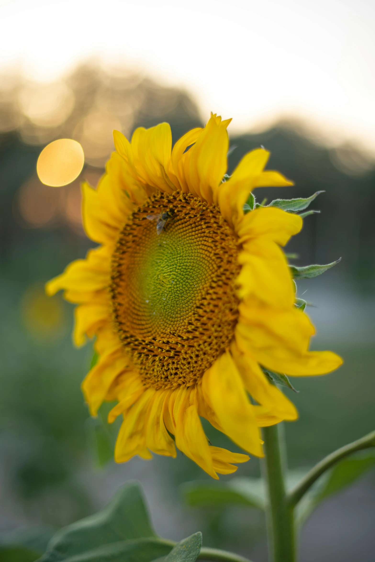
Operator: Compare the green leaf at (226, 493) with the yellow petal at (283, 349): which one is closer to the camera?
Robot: Should be the yellow petal.
